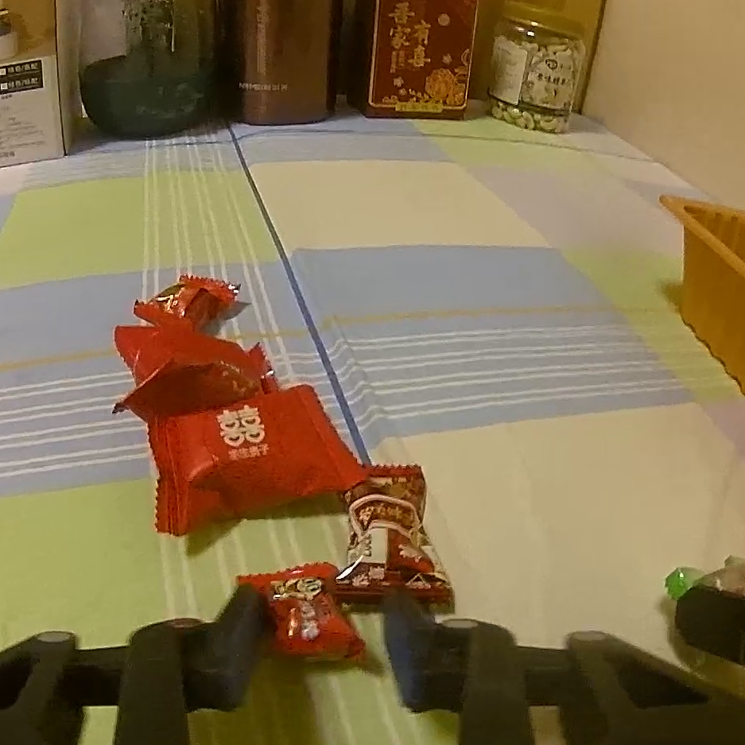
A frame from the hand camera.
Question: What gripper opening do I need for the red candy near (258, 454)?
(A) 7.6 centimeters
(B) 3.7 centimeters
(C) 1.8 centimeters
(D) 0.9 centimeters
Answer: (B)

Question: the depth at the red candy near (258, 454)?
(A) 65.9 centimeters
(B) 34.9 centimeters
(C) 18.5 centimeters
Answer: (C)

